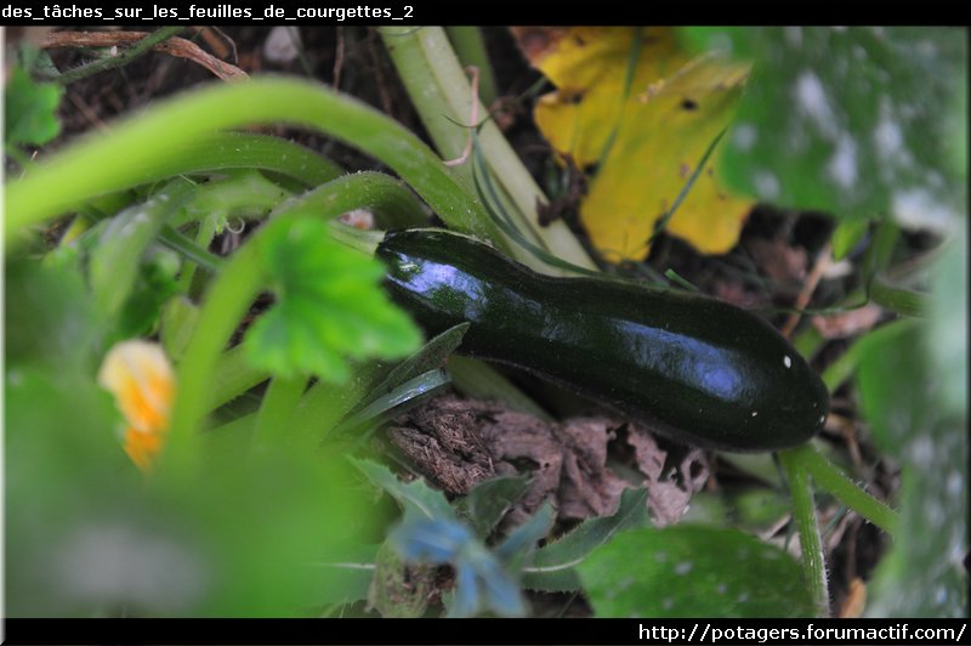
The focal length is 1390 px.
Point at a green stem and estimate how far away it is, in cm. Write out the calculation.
Pixel: (220, 114)
Edges: (9, 187), (427, 147)
Apparent span = √((427 - 9)² + (187 - 147)²) = 420 px
Actual span ≈ 14.9 cm
Depth = focal length × actual span / apparent span = 1390 × 14.9 / 420 = 49.3 cm
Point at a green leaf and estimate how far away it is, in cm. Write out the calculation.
Pixel: (692, 576)
Edges: (578, 568), (804, 583)
Apparent span = √((804 - 578)² + (583 - 568)²) = 226 px
Actual span ≈ 8.8 cm
Depth = focal length × actual span / apparent span = 1390 × 8.8 / 226 = 54.1 cm
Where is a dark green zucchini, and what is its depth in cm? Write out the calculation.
Pixel: (615, 343)
Edges: (375, 251), (823, 415)
Apparent span = √((823 - 375)² + (415 - 251)²) = 477 px
Actual span ≈ 21.7 cm
Depth = focal length × actual span / apparent span = 1390 × 21.7 / 477 = 63.2 cm
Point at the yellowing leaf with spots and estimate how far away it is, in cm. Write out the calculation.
Pixel: (640, 131)
Edges: (579, 27), (710, 253)
Apparent span = √((710 - 579)² + (253 - 27)²) = 261 px
Actual span ≈ 13.7 cm
Depth = focal length × actual span / apparent span = 1390 × 13.7 / 261 = 73.0 cm
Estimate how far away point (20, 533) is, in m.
0.474
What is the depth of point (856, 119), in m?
0.511
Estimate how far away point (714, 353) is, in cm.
63.3
